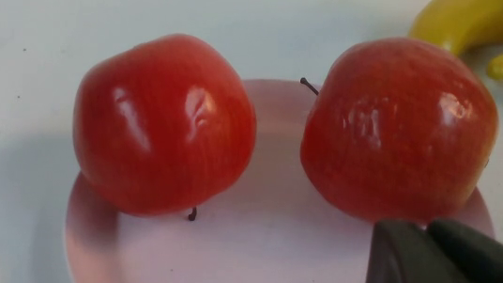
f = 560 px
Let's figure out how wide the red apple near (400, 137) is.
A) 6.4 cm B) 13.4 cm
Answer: A)
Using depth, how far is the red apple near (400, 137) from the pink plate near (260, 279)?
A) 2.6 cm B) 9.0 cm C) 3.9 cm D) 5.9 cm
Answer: B)
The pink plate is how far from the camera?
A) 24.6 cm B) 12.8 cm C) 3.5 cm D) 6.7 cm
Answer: A)
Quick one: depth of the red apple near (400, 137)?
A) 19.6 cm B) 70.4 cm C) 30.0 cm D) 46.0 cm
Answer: A)
